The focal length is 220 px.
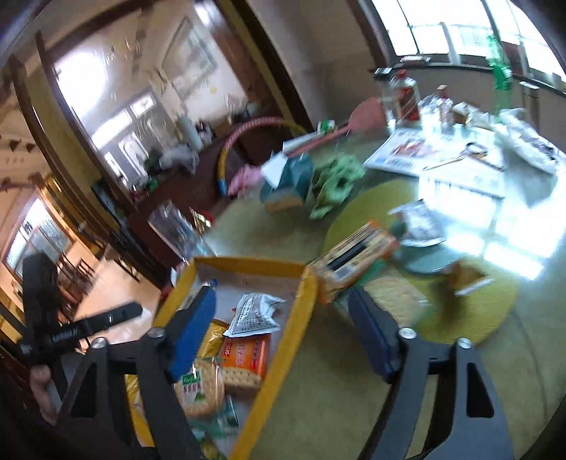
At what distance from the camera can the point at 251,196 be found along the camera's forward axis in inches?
22.13

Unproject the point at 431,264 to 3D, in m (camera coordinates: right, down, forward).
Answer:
(0.197, 0.041, 0.234)

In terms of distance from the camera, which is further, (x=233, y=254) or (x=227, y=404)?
(x=233, y=254)

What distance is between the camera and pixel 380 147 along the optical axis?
479mm

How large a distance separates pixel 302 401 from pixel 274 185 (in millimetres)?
368

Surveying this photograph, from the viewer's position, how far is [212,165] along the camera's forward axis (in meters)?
1.288

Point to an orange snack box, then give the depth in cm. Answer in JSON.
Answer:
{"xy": [353, 262], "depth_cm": 26.5}

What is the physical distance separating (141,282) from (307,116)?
96.68 inches

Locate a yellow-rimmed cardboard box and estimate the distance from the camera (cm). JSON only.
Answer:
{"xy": [304, 293], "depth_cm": 23.9}

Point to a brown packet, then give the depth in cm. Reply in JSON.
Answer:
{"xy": [460, 279], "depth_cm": 17.1}

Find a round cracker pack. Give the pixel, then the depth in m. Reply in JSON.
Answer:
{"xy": [393, 297], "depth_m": 0.211}

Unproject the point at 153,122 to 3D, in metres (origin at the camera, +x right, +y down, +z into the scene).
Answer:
(-0.870, -0.758, 1.157)

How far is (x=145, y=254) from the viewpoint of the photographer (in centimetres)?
118.2

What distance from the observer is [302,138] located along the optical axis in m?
0.769

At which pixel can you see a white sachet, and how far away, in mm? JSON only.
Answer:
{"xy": [253, 314], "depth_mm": 240}

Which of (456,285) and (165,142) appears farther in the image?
(165,142)

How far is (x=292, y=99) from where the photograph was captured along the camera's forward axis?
1572mm

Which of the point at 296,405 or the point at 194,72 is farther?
the point at 194,72

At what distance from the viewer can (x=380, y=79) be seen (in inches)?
19.62

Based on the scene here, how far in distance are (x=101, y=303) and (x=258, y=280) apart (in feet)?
11.096

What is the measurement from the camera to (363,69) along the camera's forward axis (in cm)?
116.6

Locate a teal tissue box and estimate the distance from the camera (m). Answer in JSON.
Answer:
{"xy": [286, 184], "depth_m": 0.418}

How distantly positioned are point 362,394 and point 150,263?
1.386 metres
